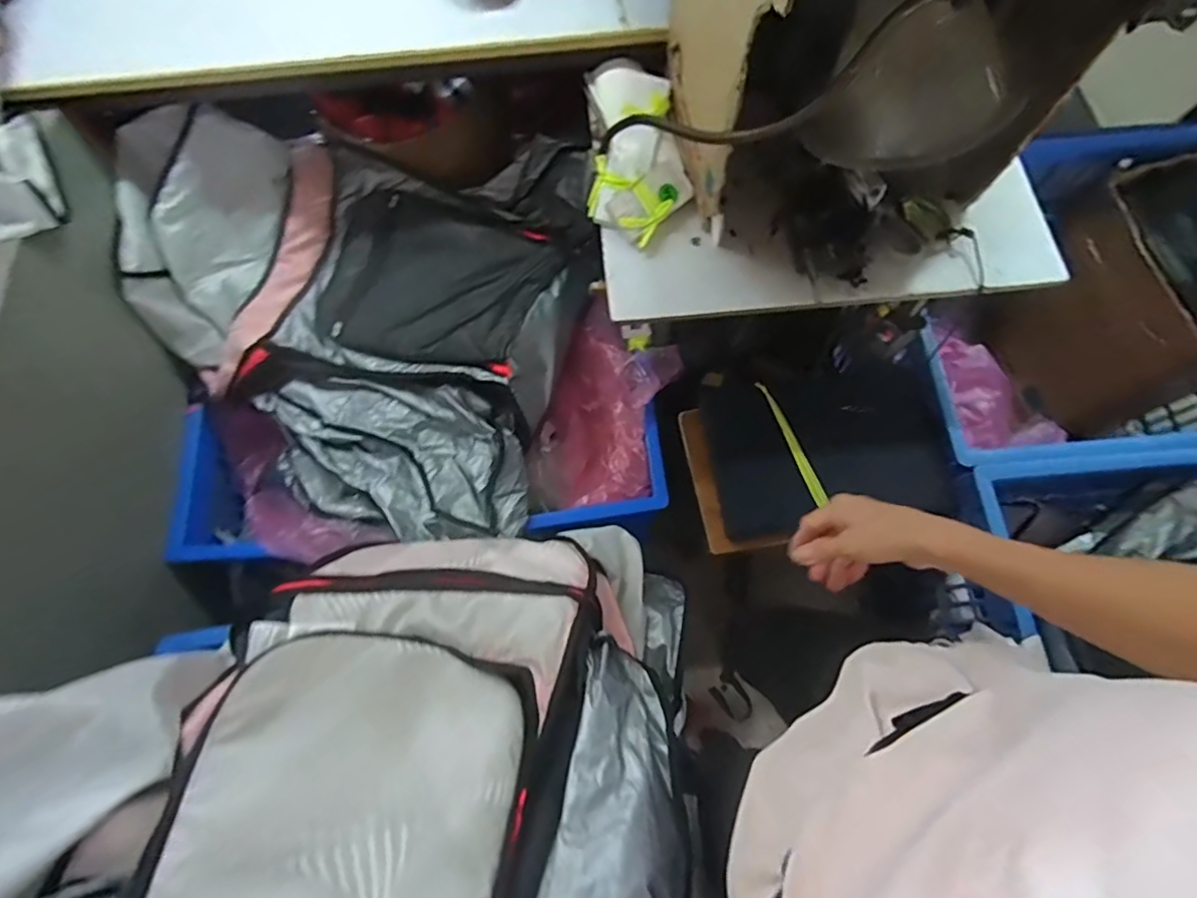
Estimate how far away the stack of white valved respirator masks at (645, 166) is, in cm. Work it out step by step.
Edge pixels: (638, 64), (640, 249)
Real span ≈ 25.8 cm
Span in pixels = sqrt((640 - 638)^2 + (249 - 64)^2) = 185 px
Focal length ≈ 570 px
Depth = focal length * real span / span in pixels = 570 * 25.8 / 185 = 79.5 cm
